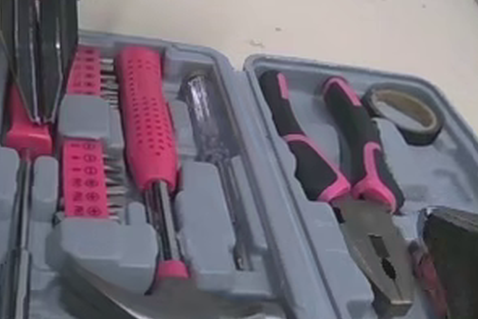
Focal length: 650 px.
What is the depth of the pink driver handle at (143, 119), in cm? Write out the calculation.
Actual size ≈ 2.1 cm
Opposite edges: (123, 122), (170, 116)
Size in the image = √((170 - 123)² + (122 - 116)²) = 47 px
Distance = focal length × actual size / size in the image = 650 × 2.1 / 47 = 29.0 cm
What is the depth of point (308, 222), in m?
0.26
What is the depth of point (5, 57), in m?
0.29
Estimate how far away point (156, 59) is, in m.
0.33
